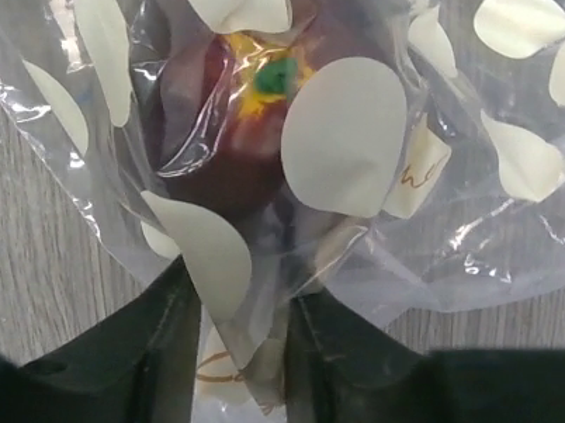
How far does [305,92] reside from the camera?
0.102 m

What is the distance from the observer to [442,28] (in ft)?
0.586

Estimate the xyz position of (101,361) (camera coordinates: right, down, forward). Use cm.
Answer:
(-2.5, 2.1, 7.6)

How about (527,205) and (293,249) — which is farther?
(527,205)

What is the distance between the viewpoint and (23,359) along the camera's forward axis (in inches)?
7.44

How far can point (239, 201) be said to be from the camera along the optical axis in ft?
0.346

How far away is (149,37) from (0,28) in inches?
2.94

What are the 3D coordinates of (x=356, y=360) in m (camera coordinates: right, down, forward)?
(0.010, 0.021, 0.078)

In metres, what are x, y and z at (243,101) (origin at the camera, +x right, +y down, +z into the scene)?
(-0.007, -0.020, 0.101)

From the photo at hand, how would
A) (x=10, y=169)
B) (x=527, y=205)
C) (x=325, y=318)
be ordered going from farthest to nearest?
1. (x=527, y=205)
2. (x=10, y=169)
3. (x=325, y=318)

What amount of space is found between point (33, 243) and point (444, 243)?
0.142 m

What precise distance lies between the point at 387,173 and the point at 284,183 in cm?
2.0

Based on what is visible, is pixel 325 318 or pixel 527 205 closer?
pixel 325 318

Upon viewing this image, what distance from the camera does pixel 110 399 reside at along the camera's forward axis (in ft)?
0.158

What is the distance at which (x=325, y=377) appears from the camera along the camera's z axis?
6.8cm

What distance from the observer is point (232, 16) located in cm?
10.1

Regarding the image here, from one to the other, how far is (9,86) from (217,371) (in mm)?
105

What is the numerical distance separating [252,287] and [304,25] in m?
0.053

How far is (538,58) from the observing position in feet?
0.610

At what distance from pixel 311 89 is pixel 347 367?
51mm

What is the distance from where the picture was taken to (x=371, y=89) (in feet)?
0.341

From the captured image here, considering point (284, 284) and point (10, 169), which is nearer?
point (284, 284)

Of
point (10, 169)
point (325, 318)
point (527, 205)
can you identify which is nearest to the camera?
point (325, 318)
